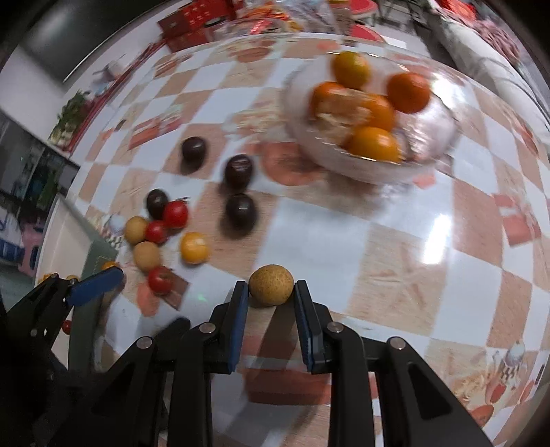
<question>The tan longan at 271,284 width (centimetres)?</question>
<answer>2.6</answer>
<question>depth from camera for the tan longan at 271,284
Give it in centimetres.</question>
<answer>11.3</answer>
